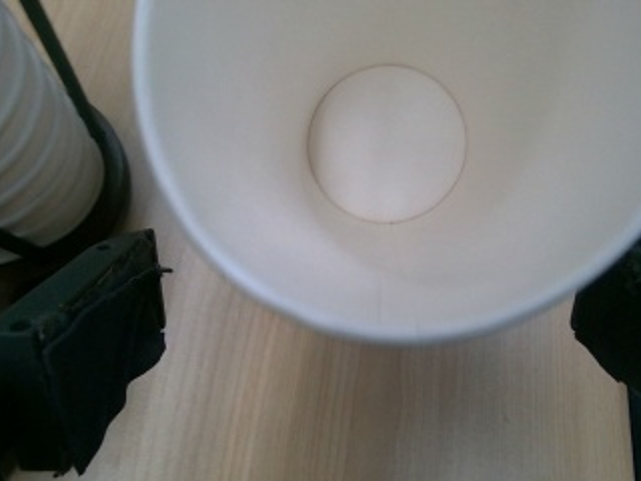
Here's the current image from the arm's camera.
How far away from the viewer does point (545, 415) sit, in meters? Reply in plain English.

The distance between the lens and point (545, 415) is 0.204 meters.

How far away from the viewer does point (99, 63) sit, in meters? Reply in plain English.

The distance between the lens and point (99, 63) is 0.242 meters.

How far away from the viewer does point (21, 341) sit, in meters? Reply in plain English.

The distance between the lens and point (21, 341) is 0.057 meters.

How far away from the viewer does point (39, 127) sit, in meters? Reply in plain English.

The distance between the lens and point (39, 127) is 0.152 meters.

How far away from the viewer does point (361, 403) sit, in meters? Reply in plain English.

The distance between the lens and point (361, 403) is 0.197 meters.

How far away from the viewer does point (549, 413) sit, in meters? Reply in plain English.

The distance between the lens and point (549, 413) is 0.205 meters.

